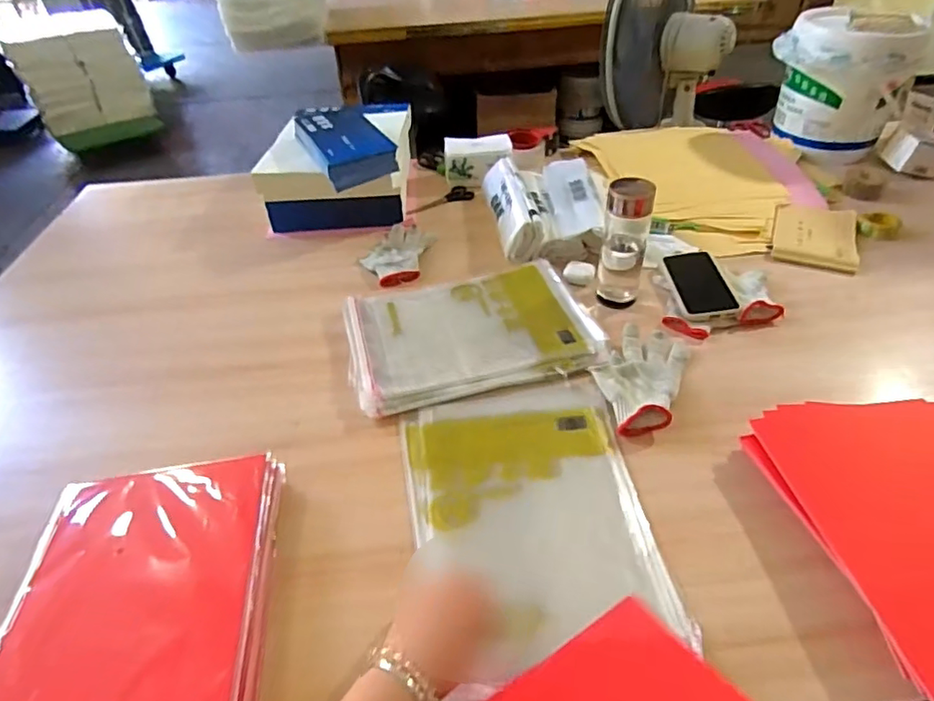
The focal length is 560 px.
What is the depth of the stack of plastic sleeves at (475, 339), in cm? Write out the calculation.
Opposite edges: (348, 379), (597, 324)
Real size across the view: about 37.7 cm
Apparent size = sqrt((597 - 348)^2 + (379 - 324)^2) = 255 px
Distance = focal length * real size / apparent size = 560 * 37.7 / 255 = 82.8 cm
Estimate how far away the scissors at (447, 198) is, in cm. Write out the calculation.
Opposite edges: (407, 211), (475, 194)
Real size across the view: about 14.6 cm
Apparent size = sqrt((475 - 407)^2 + (211 - 194)^2) = 70 px
Distance = focal length * real size / apparent size = 560 * 14.6 / 70 = 116.8 cm
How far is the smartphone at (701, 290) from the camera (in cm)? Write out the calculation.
Opposite edges: (690, 252), (712, 318)
Real size across the view: about 10.9 cm
Apparent size = sqrt((712 - 690)^2 + (318 - 252)^2) = 70 px
Distance = focal length * real size / apparent size = 560 * 10.9 / 70 = 87.2 cm
